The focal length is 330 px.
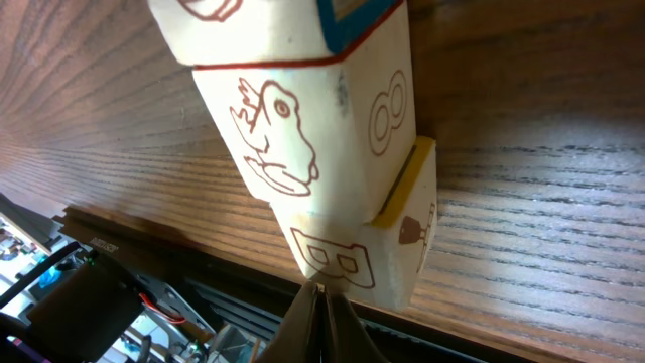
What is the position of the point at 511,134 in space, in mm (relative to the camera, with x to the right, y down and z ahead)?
(40, -9, 67)

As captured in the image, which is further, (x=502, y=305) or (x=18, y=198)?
(x=18, y=198)

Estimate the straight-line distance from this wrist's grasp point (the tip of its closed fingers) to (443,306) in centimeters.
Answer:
5.4

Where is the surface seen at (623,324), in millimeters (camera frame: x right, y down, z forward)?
(79, 38, 85)

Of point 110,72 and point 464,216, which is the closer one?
point 464,216

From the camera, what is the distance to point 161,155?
0.156 metres

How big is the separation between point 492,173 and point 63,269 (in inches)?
12.32

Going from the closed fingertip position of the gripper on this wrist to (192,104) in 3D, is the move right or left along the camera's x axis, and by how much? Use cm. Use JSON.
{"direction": "left", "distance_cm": 4.5}

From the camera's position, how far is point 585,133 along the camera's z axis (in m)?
0.060

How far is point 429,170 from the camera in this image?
7.6 cm

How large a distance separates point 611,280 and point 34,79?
0.829 feet

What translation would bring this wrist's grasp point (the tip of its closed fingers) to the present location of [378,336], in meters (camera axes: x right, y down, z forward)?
(0.027, 0.036, 0.053)

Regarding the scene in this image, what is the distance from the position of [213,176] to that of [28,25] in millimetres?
101

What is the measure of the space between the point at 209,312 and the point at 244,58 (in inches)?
9.11

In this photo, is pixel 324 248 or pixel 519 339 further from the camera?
pixel 519 339

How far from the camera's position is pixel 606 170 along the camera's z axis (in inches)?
2.47

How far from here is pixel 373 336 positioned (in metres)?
0.149

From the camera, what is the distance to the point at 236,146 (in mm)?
61

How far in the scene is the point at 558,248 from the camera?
0.079m

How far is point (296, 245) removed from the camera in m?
0.078

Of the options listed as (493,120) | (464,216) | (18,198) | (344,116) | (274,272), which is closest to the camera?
(344,116)

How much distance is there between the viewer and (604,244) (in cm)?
7.3

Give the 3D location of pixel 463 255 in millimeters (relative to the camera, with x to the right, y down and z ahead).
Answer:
(43, 23, 97)

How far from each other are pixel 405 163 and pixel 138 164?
0.523ft

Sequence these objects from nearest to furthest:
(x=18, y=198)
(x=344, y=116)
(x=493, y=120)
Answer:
(x=344, y=116) → (x=493, y=120) → (x=18, y=198)

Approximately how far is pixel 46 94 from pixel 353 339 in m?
0.208

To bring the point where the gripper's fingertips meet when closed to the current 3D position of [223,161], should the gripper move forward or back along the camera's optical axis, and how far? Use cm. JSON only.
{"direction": "forward", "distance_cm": 3.7}
